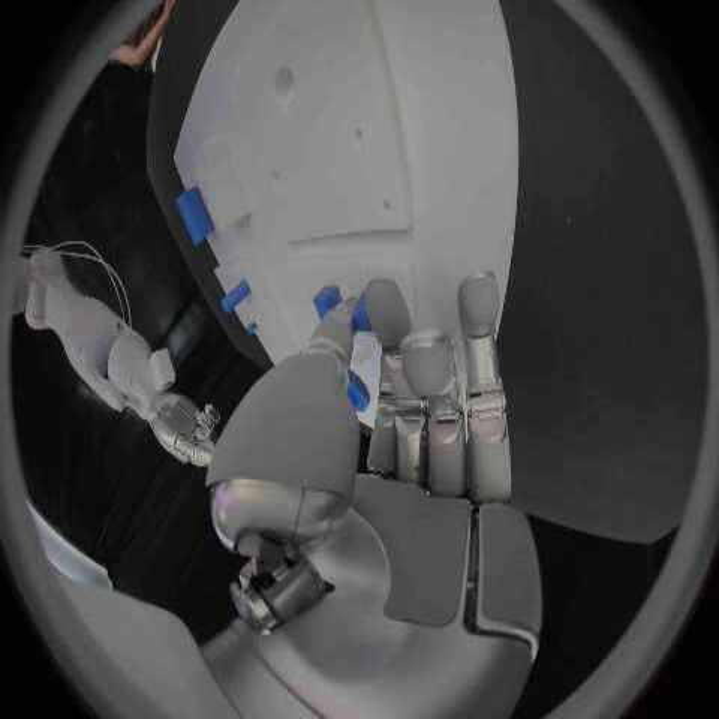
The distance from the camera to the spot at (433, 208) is 84 mm.
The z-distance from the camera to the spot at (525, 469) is 163 mm.
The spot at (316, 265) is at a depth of 139 mm.
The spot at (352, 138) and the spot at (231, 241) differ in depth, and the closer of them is the spot at (352, 138).
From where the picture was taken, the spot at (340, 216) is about 104 mm away.
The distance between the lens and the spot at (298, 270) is 156 mm.
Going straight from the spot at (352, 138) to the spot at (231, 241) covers 202 mm.
